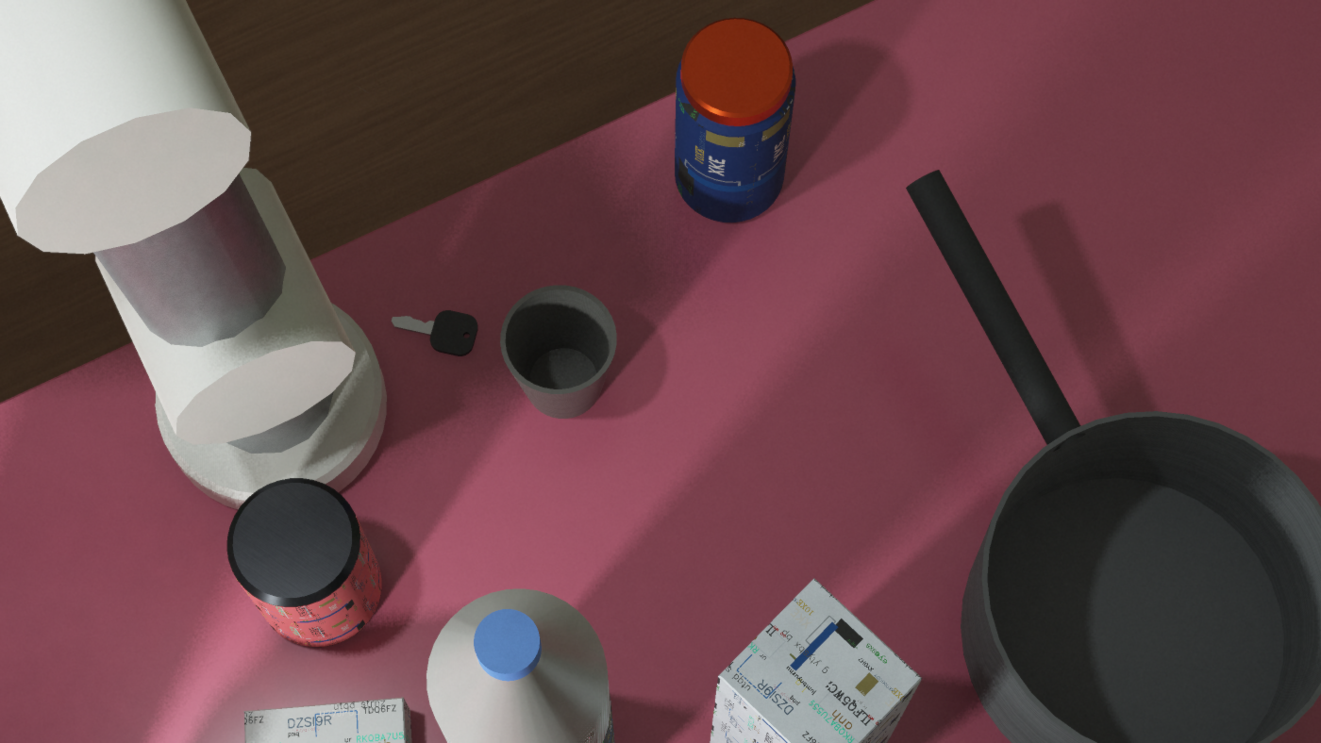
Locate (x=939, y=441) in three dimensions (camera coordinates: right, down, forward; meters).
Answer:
(0.171, 0.043, 1.374)

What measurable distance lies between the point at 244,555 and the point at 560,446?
0.224 meters

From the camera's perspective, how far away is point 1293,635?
1310 mm

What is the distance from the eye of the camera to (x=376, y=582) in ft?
4.308

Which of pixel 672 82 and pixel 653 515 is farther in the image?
pixel 672 82

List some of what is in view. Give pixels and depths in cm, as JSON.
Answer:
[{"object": "jar", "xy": [733, 119], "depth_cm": 128.2}, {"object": "cup", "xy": [560, 348], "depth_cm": 138.9}]

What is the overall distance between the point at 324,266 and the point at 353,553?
0.802ft

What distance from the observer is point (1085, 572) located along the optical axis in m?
1.342

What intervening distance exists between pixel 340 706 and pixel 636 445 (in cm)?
24.1

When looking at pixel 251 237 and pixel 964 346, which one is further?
pixel 964 346

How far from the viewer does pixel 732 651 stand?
1330mm

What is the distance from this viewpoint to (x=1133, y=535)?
135.0 centimetres

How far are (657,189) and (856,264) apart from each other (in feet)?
0.445

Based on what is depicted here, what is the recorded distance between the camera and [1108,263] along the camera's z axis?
4.636ft

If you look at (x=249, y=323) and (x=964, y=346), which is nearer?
(x=249, y=323)

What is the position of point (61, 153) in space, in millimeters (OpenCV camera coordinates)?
(-236, -86, 884)

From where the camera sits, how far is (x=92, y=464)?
4.489 ft

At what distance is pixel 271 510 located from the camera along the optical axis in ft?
4.083
